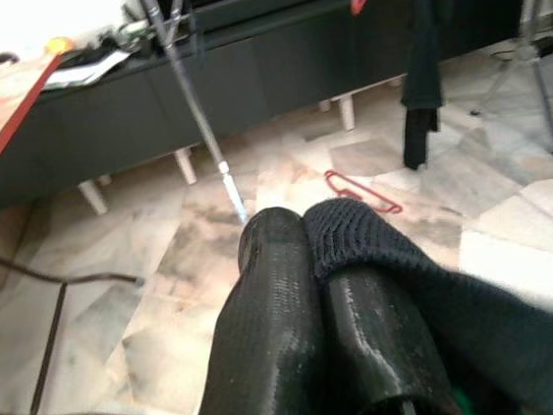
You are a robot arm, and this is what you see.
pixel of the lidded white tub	not in the image
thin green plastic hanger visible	no
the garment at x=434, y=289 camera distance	71 mm
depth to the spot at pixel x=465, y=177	1315 mm
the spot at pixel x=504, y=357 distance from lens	78 mm
